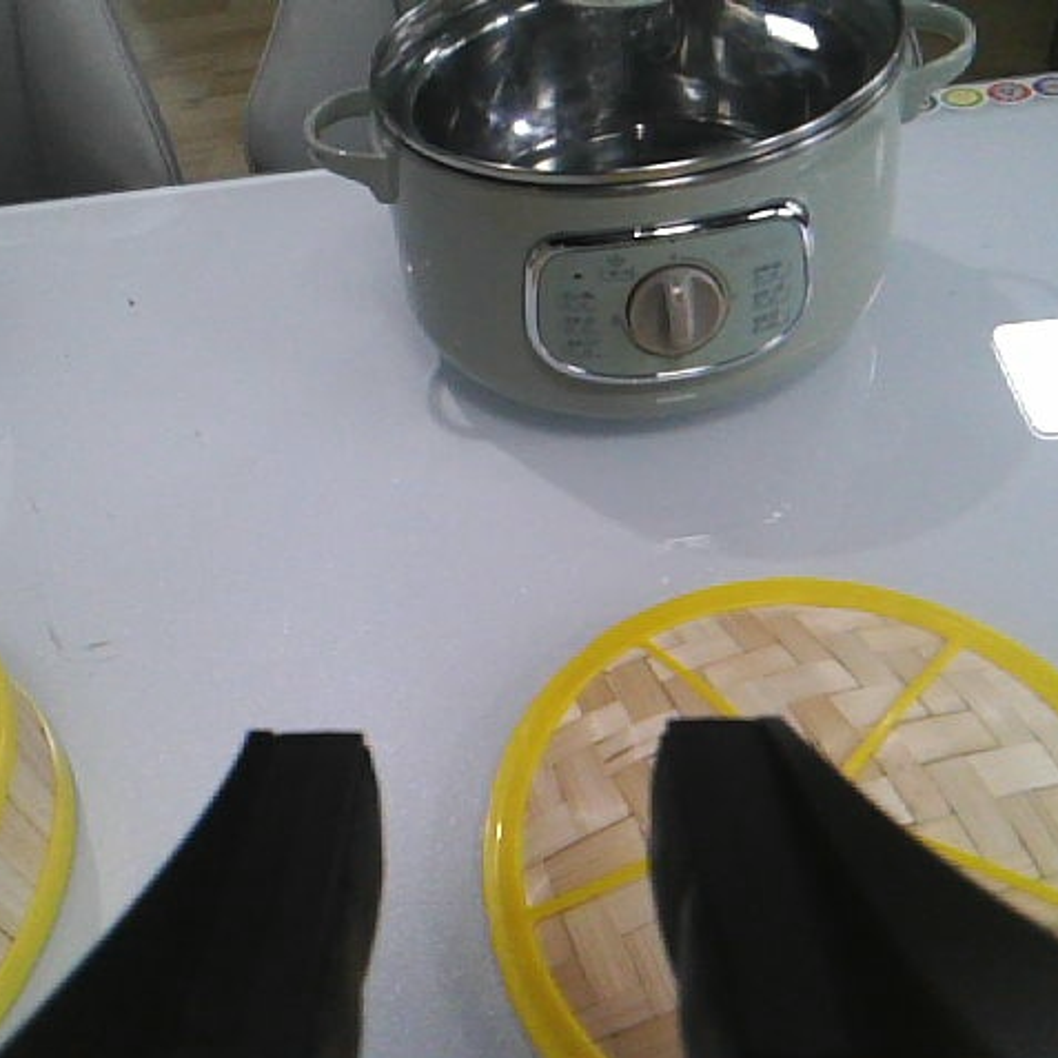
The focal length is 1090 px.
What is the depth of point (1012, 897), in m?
0.328
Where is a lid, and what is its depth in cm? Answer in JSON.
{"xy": [520, 89], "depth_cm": 56.3}
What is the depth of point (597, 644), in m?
0.427
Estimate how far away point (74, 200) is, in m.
0.768
